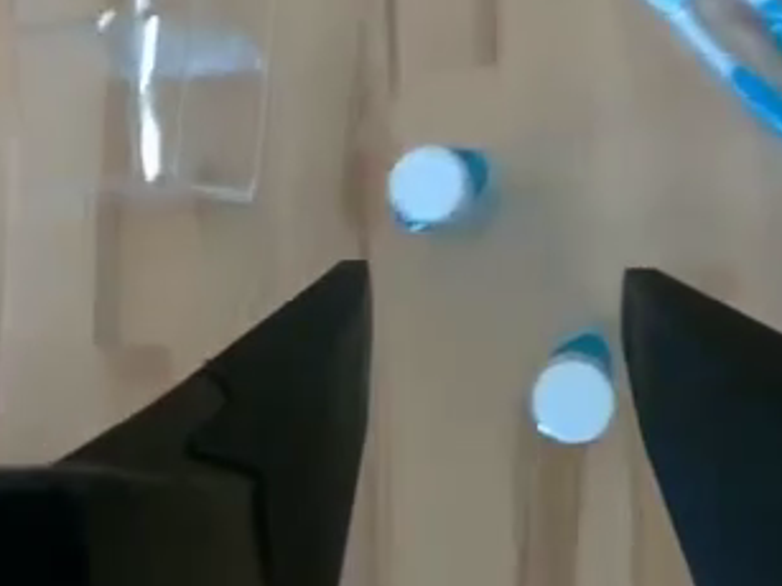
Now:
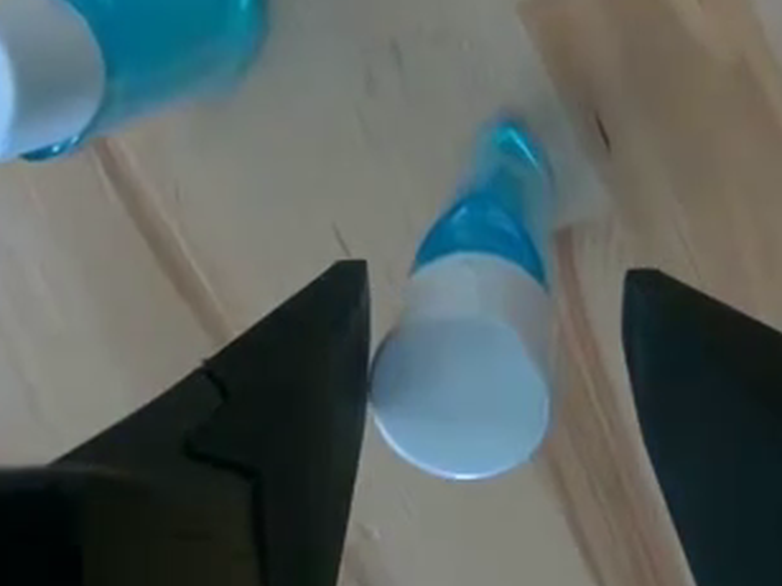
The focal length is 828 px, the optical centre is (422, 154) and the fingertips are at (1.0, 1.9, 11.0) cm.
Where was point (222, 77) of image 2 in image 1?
[467, 230]
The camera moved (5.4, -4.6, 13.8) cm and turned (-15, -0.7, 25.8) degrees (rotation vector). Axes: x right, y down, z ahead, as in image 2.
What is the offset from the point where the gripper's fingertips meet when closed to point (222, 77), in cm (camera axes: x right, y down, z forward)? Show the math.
In image 1: (467, 230)
Lens distortion: small
With the camera's turn undone = (467, 230) rotated by (15, 0.7, -25.8) degrees = (458, -11)
Parallax in x = 458 - 222 = 236 px
Pixels from centre = 458 - 422 = 36 px
Depth = (focal length × move right - pixels from centre × move ahead) / parallax = (828 × 5.4 - 36 × 13.8) / 236 = (4471.2 - 496.8) / 236 = 3974.4 / 236 = 16.8 cm
Right of the camera = (x - centre x) × depth / focal length = (222 - 422) × 16.8 / 828 = -4.1 cm
Down from the camera = (y - centre y) × depth / focal length = (77 - 154) × 16.8 / 828 = -1.6 cm
From the fingertips = (right, down, depth) - fingertips = (-4.1, -1.6, 16.8) - (1.0, 1.9, 11.0) = (-5.1, -3.5, 5.8) cm
Between the fingers? no
